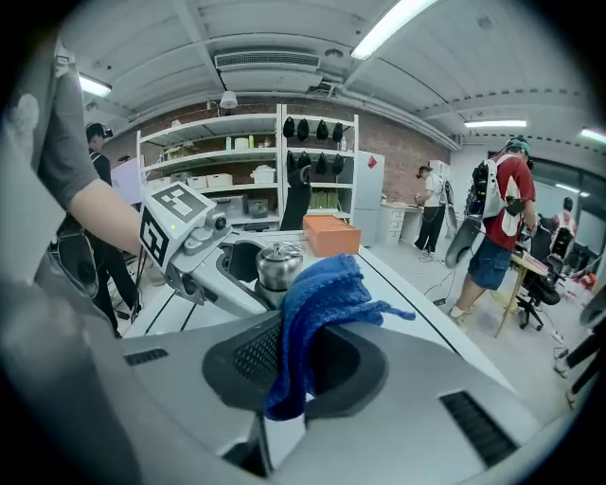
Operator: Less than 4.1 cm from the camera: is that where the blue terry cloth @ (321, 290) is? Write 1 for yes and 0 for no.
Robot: 0
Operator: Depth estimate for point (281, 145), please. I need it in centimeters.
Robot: Approximately 151 cm
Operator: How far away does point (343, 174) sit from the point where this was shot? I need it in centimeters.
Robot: Approximately 202 cm
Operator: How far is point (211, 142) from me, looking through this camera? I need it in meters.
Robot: Approximately 1.79 m
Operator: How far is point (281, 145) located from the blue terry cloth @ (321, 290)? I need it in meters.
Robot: Approximately 1.87 m
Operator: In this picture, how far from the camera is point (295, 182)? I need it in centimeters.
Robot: Approximately 106 cm
